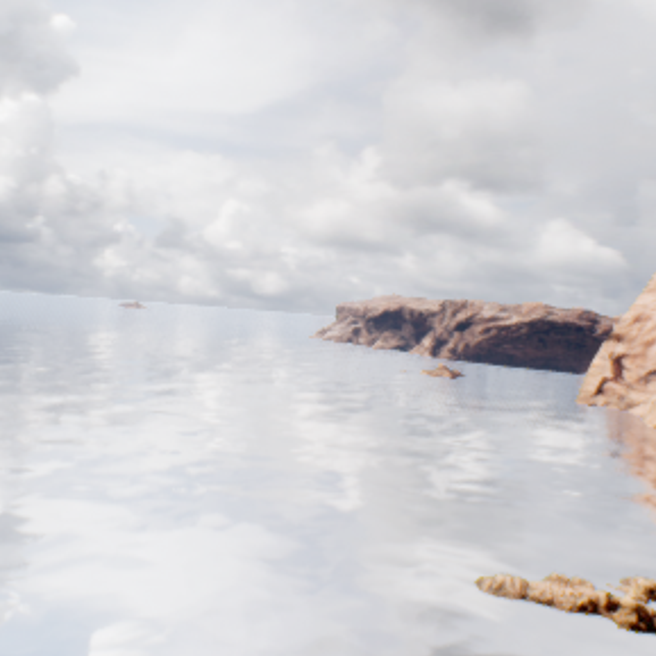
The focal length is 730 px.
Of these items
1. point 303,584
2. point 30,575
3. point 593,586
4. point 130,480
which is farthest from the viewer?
point 130,480

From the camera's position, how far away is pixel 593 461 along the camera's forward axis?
75050 millimetres

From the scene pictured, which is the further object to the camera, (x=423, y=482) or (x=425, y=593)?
(x=423, y=482)

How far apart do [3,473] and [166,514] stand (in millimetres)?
13212

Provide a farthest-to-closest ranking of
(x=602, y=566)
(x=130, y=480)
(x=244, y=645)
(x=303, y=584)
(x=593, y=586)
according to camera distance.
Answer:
1. (x=130, y=480)
2. (x=602, y=566)
3. (x=593, y=586)
4. (x=303, y=584)
5. (x=244, y=645)

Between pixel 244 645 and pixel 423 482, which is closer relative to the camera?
pixel 244 645

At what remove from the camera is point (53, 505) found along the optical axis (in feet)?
141

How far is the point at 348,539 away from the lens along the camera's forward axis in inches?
1726

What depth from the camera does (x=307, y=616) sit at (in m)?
33.1

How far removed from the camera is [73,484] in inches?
1877

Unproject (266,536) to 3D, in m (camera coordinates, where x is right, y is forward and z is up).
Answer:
(-3.85, 42.34, -11.55)

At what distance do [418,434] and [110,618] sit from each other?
52696 mm

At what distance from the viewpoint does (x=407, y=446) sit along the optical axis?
73.2m

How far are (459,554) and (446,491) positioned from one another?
13913 millimetres

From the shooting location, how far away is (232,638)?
3001 cm

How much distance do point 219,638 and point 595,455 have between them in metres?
57.3

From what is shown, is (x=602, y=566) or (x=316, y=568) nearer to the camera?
(x=316, y=568)

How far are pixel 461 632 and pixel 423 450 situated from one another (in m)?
38.3

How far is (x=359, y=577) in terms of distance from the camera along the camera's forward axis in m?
38.2

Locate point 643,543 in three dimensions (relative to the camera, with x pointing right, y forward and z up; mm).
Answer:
(18631, 49980, -12849)

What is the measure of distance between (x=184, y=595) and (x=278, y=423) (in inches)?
1767

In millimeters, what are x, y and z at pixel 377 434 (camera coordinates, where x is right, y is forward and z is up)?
(4285, 77365, -10548)

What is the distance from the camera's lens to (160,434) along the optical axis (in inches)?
2601
